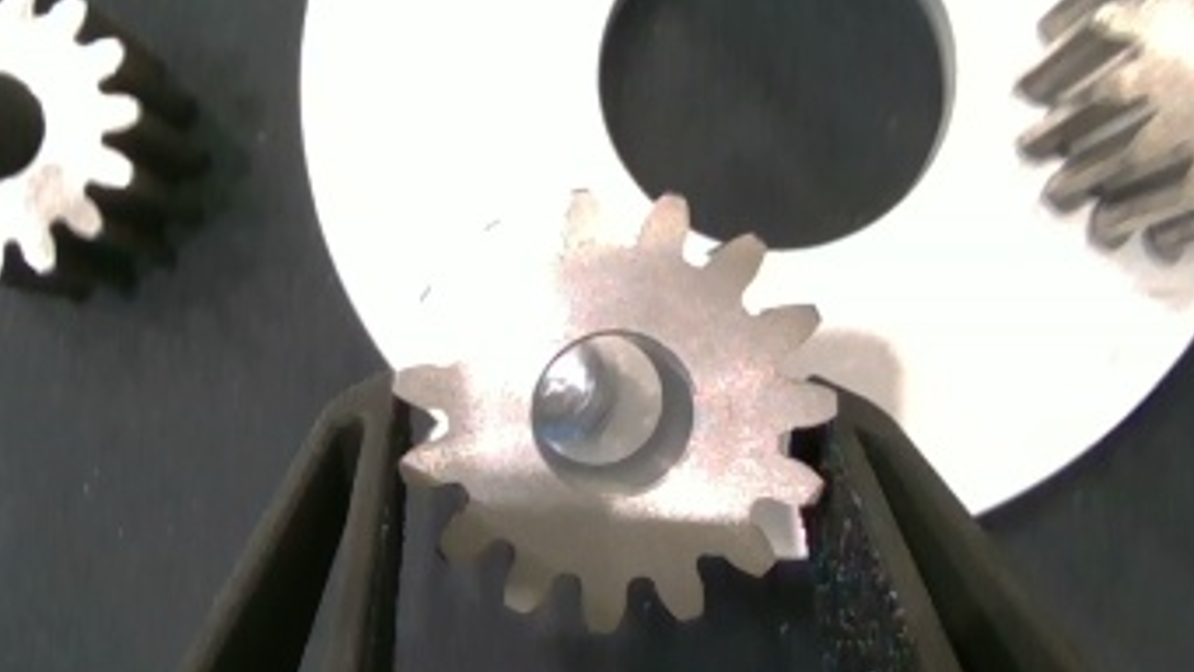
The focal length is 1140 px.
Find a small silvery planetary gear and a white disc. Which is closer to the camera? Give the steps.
Small silvery planetary gear: at (618, 400), depth ≈ 11.2 cm
White disc: at (1006, 330), depth ≈ 16.3 cm
Depths: 11.2 < 16.3
Closer to the camera: small silvery planetary gear
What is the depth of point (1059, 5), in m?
0.15
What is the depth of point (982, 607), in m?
0.09
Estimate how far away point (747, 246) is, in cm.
10.7
